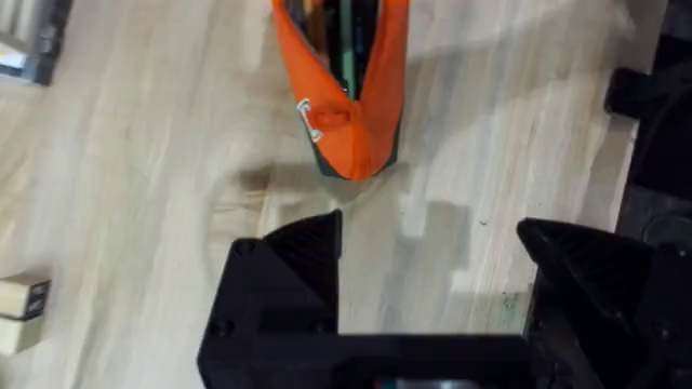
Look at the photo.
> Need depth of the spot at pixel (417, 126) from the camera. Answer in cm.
40.1 centimetres
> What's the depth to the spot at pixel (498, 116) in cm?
40.4 centimetres
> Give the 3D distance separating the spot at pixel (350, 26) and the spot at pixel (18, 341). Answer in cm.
41.5 centimetres
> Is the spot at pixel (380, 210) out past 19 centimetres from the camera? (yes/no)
Yes
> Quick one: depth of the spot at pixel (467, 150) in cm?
40.2 centimetres
